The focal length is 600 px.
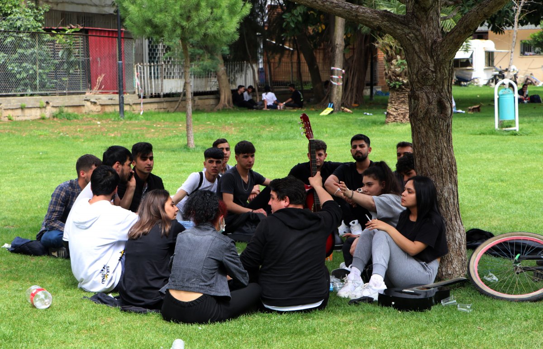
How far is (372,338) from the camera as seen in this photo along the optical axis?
428 cm

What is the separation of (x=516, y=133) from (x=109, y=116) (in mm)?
12999

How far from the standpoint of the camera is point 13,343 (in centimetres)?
418

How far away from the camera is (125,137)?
16.3 metres

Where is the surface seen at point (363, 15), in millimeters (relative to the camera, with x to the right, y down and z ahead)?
(826, -1422, 5422)

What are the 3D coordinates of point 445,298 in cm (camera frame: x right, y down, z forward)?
(145, 103, 504)

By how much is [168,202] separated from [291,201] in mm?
1032

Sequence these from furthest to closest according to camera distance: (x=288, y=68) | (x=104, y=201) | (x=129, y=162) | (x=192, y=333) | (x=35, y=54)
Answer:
1. (x=288, y=68)
2. (x=35, y=54)
3. (x=129, y=162)
4. (x=104, y=201)
5. (x=192, y=333)

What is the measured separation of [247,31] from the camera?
27.2 meters

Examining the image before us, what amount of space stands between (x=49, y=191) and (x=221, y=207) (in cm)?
626

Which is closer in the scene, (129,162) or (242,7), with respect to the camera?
(129,162)

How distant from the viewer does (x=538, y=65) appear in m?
48.8

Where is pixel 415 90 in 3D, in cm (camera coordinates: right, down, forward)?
(130, -76, 548)

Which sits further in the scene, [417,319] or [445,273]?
[445,273]

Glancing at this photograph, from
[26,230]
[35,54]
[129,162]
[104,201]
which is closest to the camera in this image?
[104,201]

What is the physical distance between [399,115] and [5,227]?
1367 cm

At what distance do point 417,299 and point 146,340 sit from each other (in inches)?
83.2

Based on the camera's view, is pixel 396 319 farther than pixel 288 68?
No

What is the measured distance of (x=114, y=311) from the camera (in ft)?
16.0

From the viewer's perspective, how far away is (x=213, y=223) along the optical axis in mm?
4625

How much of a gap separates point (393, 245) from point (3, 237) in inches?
190

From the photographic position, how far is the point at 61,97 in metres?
20.4

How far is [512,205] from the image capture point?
8688mm
